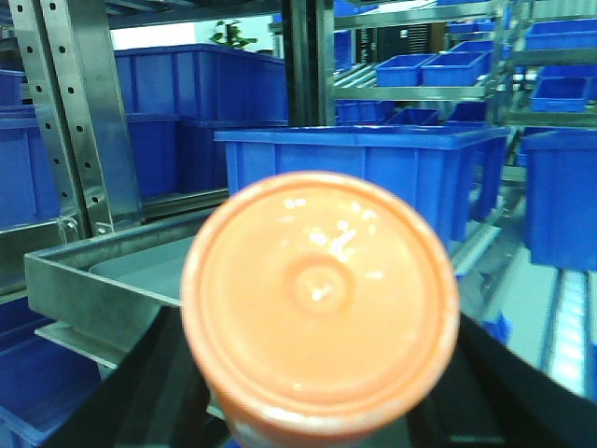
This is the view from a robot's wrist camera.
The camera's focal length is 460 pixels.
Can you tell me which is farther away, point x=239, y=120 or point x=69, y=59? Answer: point x=239, y=120
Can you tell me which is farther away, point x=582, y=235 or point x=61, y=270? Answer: point x=582, y=235
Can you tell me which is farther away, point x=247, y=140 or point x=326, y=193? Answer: point x=247, y=140
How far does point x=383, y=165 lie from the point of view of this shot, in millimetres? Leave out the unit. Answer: 556
